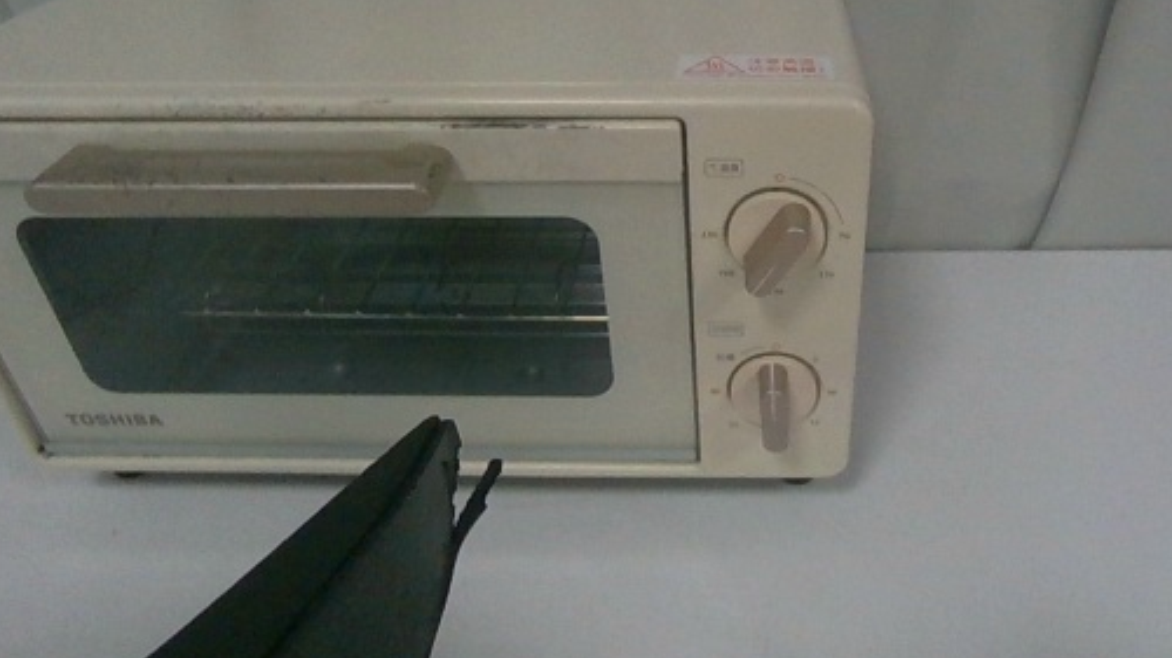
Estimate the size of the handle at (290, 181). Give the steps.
Real size ≈ 13.7 cm
Edges: (36, 181), (444, 181)
Apparent size = 444 − 36 = 408 px
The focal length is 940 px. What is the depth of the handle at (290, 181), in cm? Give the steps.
Depth = focal length × real size ÷ apparent size = 940 × 13.7 ÷ 408 = 31.6 cm
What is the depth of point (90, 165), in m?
0.31
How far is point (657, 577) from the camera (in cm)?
39.3
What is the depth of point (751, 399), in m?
0.38
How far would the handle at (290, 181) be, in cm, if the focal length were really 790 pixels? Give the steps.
Depth = focal length × real size ÷ apparent size = 790 × 13.7 ÷ 408 = 26.5 cm
